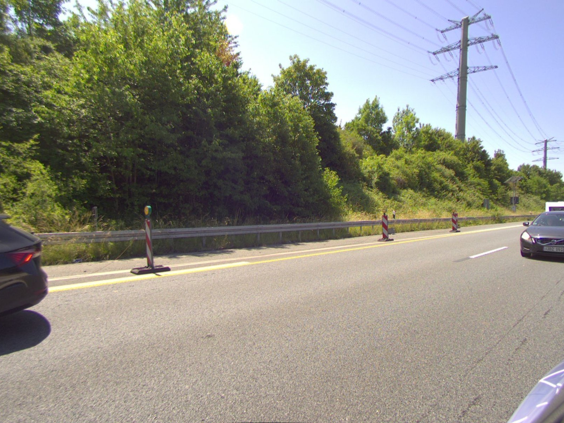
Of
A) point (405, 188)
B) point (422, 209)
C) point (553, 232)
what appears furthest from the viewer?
point (405, 188)

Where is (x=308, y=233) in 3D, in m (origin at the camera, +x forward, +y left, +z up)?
(17.32, -1.28, -1.04)

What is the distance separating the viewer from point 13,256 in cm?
384

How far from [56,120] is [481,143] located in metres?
67.2

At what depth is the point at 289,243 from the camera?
15215 mm

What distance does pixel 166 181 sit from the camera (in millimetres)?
17086

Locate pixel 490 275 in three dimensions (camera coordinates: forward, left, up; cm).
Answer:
(791, -460, -136)

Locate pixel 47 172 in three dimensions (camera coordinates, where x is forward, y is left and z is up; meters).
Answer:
(12.22, 8.40, 1.35)

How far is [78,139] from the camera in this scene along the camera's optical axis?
14.6m

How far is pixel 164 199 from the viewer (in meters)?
15.5

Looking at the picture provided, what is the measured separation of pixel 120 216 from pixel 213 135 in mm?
5566

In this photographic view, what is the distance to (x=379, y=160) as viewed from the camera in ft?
120

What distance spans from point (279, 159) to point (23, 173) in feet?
36.2

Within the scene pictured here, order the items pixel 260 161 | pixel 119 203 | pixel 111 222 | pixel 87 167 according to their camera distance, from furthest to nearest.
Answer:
pixel 260 161 > pixel 119 203 > pixel 87 167 > pixel 111 222

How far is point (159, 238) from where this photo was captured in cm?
1166

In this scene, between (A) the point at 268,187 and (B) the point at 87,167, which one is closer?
(B) the point at 87,167

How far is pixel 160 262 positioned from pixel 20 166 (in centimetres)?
634

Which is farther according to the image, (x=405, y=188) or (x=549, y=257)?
(x=405, y=188)

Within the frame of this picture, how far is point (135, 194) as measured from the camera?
17.1 m

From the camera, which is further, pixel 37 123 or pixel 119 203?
pixel 119 203

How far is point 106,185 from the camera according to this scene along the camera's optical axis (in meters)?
14.2

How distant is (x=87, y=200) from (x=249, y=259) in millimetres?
8112

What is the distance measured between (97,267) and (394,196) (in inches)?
1058
